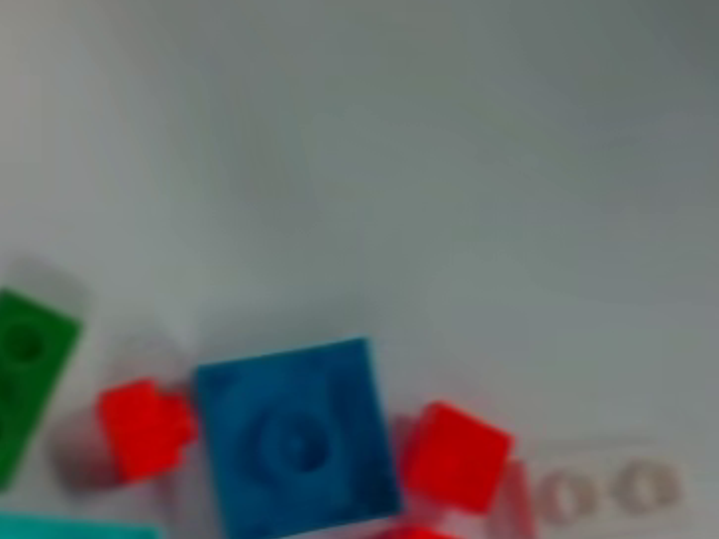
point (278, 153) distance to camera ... 22.7 cm.
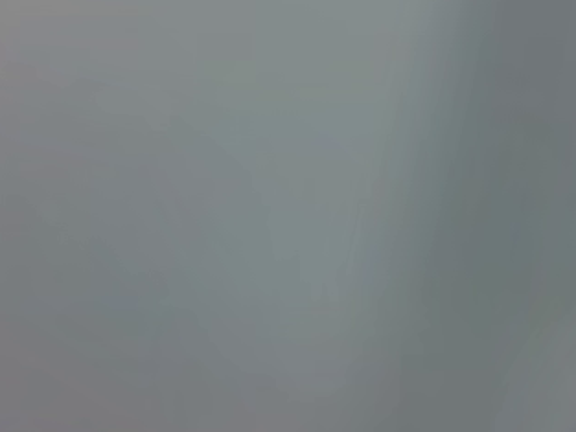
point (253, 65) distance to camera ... 42.1 cm.
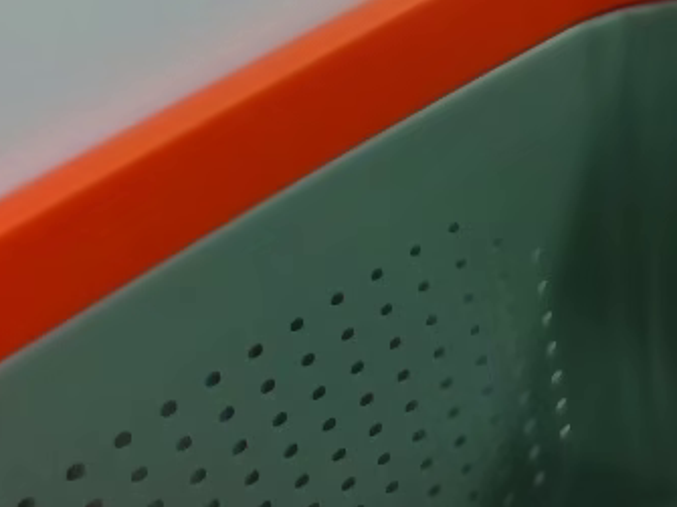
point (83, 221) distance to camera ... 20.6 cm.
